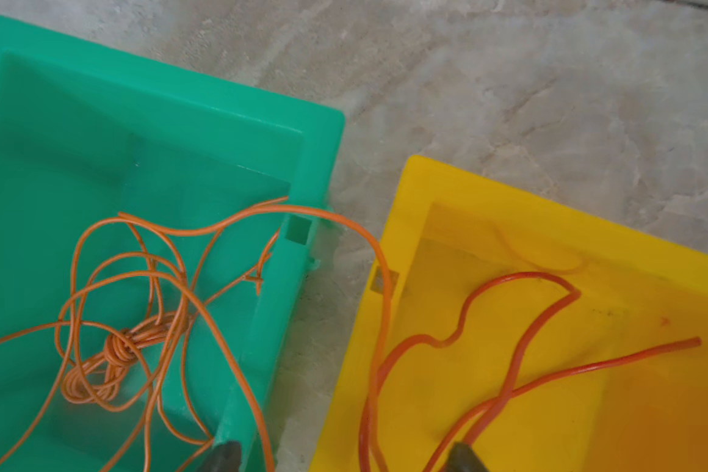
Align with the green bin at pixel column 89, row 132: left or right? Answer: Left
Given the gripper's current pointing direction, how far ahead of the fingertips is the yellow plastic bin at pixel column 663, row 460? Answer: 0.026 m
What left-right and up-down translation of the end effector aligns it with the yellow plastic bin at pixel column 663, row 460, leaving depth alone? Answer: 0.106 m to the right, 0.035 m down
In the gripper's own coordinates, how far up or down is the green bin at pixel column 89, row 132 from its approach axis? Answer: 0.043 m up
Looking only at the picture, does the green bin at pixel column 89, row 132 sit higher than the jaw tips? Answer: Yes
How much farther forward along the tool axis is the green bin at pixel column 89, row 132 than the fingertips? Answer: 0.111 m
